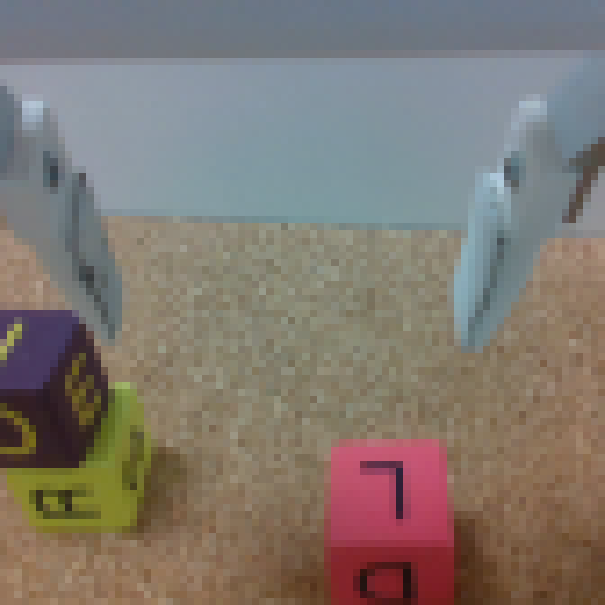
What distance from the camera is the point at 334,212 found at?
1.225 ft

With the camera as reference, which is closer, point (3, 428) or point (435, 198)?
point (3, 428)

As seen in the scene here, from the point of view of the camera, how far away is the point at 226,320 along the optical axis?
12.73 inches

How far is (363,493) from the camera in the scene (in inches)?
8.27

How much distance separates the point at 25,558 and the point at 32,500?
0.019 m

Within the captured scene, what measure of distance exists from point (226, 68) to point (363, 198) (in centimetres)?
9.1

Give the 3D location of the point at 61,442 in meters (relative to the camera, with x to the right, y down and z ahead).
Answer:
(-0.071, 0.040, 0.218)

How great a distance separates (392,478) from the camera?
213 mm

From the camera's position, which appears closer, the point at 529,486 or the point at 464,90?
the point at 529,486

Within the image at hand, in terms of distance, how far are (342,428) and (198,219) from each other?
0.520 ft

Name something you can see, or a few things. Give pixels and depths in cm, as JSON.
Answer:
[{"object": "purple block", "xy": [54, 370], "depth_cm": 21.0}, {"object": "yellow-green block", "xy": [90, 471], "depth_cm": 23.0}, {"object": "pink block", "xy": [385, 514], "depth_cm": 20.5}]

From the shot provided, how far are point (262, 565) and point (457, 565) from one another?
5.9cm

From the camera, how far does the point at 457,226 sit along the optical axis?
362 mm

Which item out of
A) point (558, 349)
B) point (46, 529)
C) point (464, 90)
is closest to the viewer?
point (46, 529)

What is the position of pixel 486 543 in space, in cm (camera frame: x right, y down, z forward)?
(5.4, 7.4, 23.3)

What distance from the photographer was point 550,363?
29.0cm

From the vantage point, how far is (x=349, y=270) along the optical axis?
34.4 centimetres

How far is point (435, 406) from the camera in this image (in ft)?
0.909
